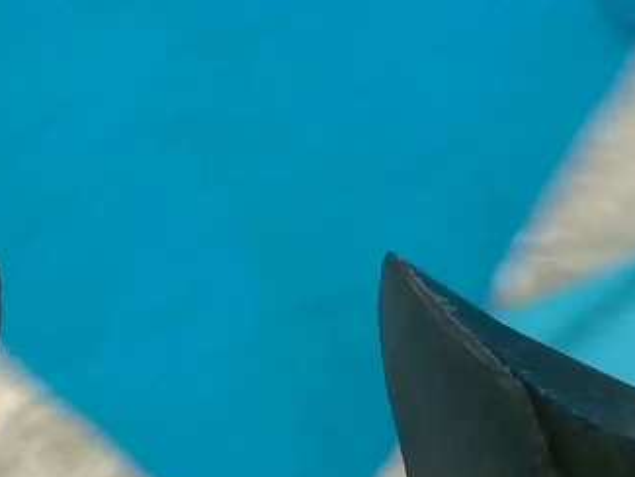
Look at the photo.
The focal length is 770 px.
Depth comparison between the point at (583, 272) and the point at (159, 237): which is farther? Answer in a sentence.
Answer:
Of the point at (583, 272) and the point at (159, 237), the one with the larger depth is the point at (583, 272).
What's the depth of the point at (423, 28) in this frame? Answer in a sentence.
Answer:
Measured from the camera, the point at (423, 28) is 36 cm away.
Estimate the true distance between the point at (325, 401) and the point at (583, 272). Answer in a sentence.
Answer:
As the crow flies, the point at (325, 401) to the point at (583, 272) is 14 cm.
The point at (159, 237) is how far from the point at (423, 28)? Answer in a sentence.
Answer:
A straight line from the point at (423, 28) to the point at (159, 237) would be 15 cm long.
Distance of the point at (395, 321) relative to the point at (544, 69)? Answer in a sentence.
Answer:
A string stretched from the point at (544, 69) to the point at (395, 321) would measure 27 cm.
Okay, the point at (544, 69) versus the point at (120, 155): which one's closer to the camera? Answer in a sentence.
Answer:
When the point at (544, 69) and the point at (120, 155) are compared by distance to the camera, the closer is the point at (120, 155).
